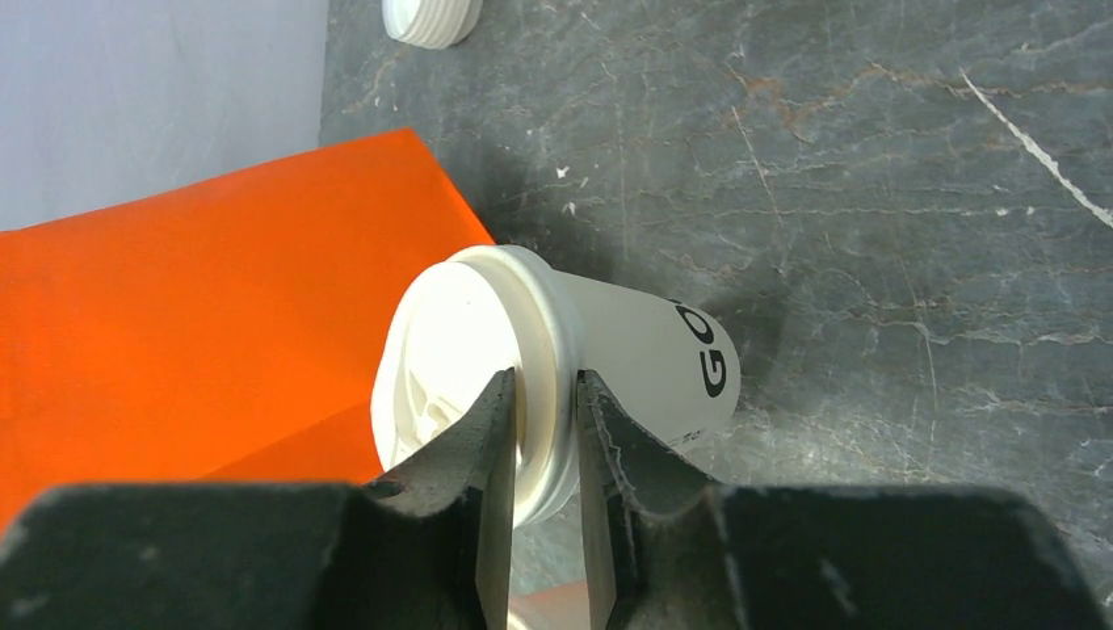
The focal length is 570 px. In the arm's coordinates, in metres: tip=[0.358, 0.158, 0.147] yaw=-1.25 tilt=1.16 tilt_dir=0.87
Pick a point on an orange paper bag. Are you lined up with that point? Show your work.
Orange paper bag: pixel (198, 301)
Going straight down, the gripper lands at: (547, 380)
Error right in the picture: about -0.205 m
Error up in the picture: about 0.026 m
Picture right, in the arm's axes = (cos(yaw), sin(yaw)) = (cos(-1.25), sin(-1.25)) = (0.315, -0.949)
Picture up, in the arm's axes = (-sin(yaw), cos(yaw)) = (0.949, 0.315)
Move = error right * picture right + error up * picture up = -0.205 * (0.315, -0.949) + 0.026 * (0.949, 0.315) = (-0.040, 0.203) m
Target = tip + move = (0.358, 0.158) + (-0.040, 0.203) = (0.318, 0.361) m
Length of the move = sqrt((-0.040)^2 + 0.203^2) = 0.207 m
Lined up (within 0.02 m)? 0.207 >= 0.02, so no
